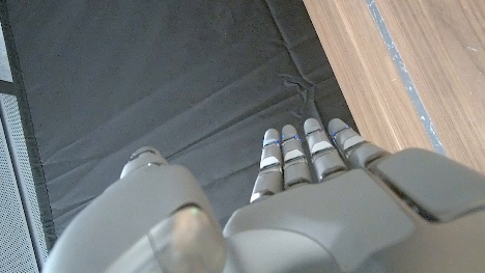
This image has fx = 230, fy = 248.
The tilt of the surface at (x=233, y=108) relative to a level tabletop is 89 deg.
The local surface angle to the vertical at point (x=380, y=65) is 90 deg.
